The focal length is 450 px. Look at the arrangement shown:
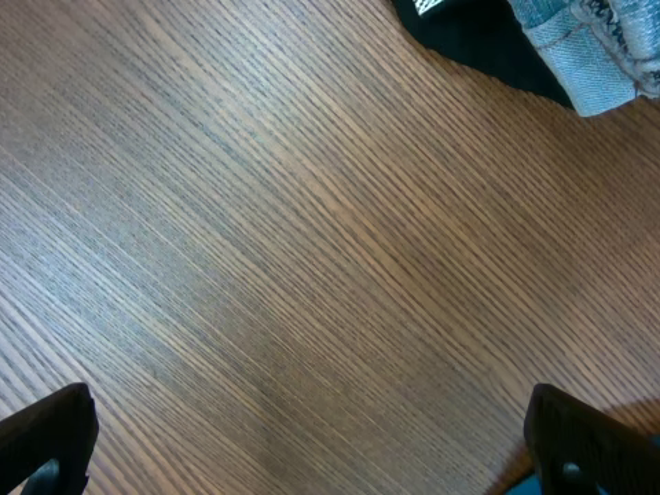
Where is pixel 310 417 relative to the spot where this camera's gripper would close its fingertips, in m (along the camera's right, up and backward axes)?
(-0.004, -0.039, -0.097)

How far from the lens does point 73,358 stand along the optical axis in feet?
0.643

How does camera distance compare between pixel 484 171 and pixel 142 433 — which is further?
pixel 142 433

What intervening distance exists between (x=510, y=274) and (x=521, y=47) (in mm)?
83

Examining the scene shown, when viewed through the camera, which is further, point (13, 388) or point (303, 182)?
point (13, 388)

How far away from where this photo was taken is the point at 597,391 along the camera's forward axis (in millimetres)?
183

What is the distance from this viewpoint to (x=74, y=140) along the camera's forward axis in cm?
18.2

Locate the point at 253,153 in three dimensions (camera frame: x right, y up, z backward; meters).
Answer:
(-0.031, 0.038, -0.179)

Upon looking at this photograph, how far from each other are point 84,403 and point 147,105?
12.9 centimetres

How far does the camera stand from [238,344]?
0.623ft

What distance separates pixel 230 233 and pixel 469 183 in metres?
0.098

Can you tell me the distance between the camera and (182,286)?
0.617ft

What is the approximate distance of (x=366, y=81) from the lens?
17.3 cm

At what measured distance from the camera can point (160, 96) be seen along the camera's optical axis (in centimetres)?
17.8

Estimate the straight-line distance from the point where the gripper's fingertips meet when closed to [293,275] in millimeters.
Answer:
93

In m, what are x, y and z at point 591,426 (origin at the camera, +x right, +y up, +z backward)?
(0.044, -0.030, -0.075)

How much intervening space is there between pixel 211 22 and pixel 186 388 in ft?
0.501

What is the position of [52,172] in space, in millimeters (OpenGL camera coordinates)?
(-118, 32, -185)

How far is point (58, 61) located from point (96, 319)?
0.110 meters

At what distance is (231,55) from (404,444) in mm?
176

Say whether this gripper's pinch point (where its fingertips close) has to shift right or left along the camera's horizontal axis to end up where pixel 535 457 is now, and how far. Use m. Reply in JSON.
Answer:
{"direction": "right", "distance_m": 0.047}

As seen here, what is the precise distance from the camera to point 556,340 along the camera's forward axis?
181 millimetres

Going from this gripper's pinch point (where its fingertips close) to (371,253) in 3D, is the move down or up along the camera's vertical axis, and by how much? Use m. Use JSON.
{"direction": "up", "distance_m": 0.031}

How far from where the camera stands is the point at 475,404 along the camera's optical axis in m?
0.187
